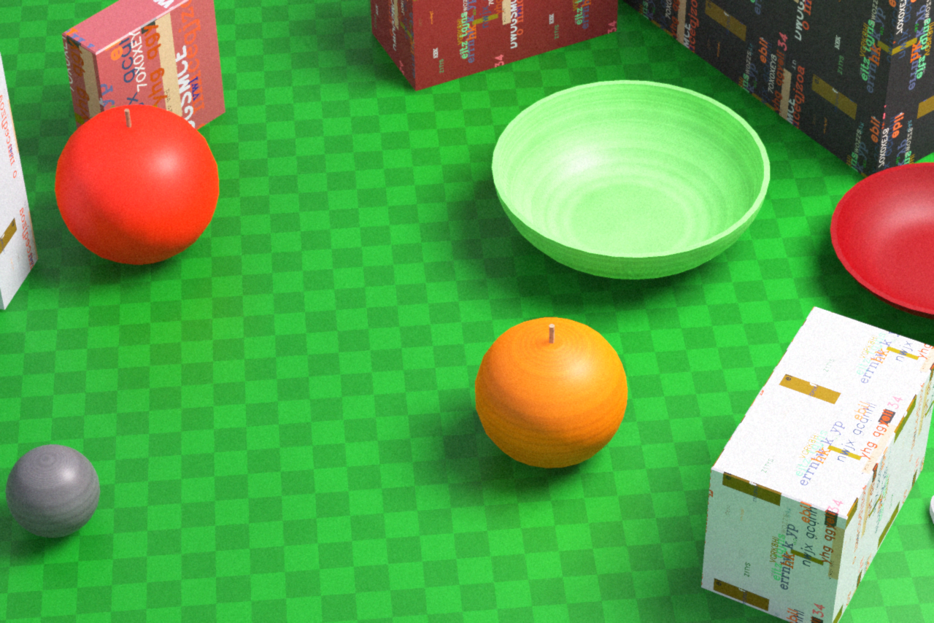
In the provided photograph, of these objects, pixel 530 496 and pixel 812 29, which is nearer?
pixel 530 496

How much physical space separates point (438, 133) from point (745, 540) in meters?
0.367

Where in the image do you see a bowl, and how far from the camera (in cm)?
(630, 177), 127.9 cm

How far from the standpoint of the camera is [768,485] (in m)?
1.012

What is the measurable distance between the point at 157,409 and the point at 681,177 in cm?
31.2

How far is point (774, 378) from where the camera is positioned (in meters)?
1.060

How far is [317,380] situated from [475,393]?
9.5 cm

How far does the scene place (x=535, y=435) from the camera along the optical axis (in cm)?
109.1

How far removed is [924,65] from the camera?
4.078ft

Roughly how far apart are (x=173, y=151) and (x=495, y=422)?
9.02 inches

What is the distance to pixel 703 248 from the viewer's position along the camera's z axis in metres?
1.183

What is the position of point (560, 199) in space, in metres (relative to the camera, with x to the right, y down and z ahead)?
(0.049, -0.060, 1.266)

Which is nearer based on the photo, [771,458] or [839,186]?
[771,458]

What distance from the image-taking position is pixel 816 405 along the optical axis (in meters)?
1.047

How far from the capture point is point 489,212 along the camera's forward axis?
1267 millimetres

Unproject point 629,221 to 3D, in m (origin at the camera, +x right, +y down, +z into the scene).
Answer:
(0.085, -0.047, 1.254)

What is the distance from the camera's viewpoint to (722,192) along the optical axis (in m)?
1.256
